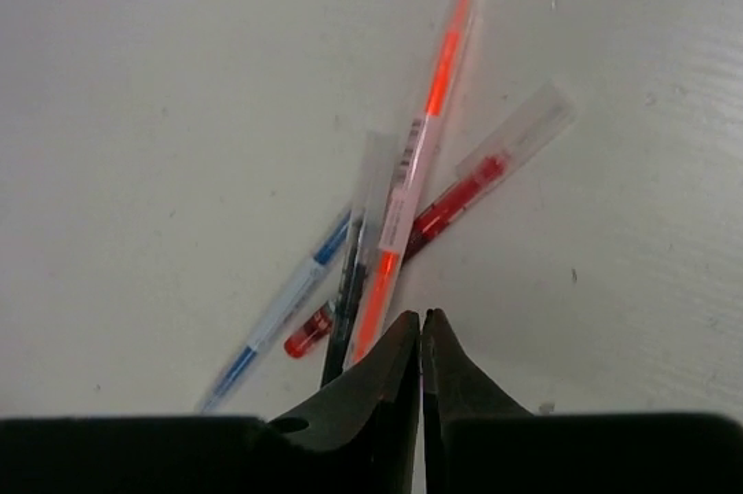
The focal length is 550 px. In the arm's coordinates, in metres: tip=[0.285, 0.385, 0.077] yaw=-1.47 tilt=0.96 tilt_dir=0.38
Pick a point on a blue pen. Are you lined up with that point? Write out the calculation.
Blue pen: pixel (312, 268)
Spot straight below the gripper: (475, 308)
Gap right in the image ≈ -0.063 m
Gap up in the image ≈ 0.014 m
Image right, in the arm's axes = (cos(yaw), sin(yaw)) = (cos(-1.47), sin(-1.47)) = (0.101, -0.995)
Image up, in the arm's axes = (-sin(yaw), cos(yaw)) = (0.995, 0.101)
Move = gap right × image right + gap up × image up = -0.063 × (0.101, -0.995) + 0.014 × (0.995, 0.101) = (0.008, 0.064) m
Target = tip + move = (0.285, 0.385) + (0.008, 0.064) = (0.293, 0.449) m
Length of the move = √(0.008² + 0.064²) = 0.064 m
Lined up (within 0.02 m)? 0.064 ≥ 0.02, so no
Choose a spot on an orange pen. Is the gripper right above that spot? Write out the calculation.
Orange pen: pixel (426, 131)
Spot straight below the gripper: (475, 308)
Gap right in the image ≈ -0.012 m
Gap up in the image ≈ 0.061 m
Image right, in the arm's axes = (cos(yaw), sin(yaw)) = (cos(-1.47), sin(-1.47)) = (0.101, -0.995)
Image up, in the arm's axes = (-sin(yaw), cos(yaw)) = (0.995, 0.101)
Move = gap right × image right + gap up × image up = -0.012 × (0.101, -0.995) + 0.061 × (0.995, 0.101) = (0.059, 0.018) m
Target = tip + move = (0.285, 0.385) + (0.059, 0.018) = (0.344, 0.403) m
Length of the move = √(0.059² + 0.018²) = 0.062 m
Lined up (within 0.02 m)? 0.062 ≥ 0.02, so no
